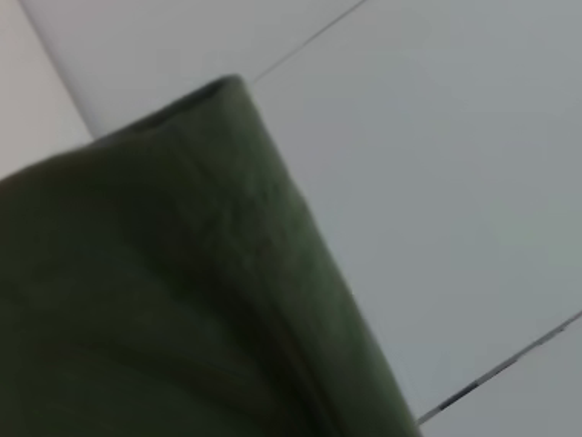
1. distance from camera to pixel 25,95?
89.9 centimeters
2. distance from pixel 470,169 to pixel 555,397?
21.8 centimeters
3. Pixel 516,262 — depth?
82.6 centimeters
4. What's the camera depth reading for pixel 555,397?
79.5 centimeters
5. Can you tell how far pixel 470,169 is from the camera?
85.5 centimeters
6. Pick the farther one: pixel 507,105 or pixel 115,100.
pixel 115,100
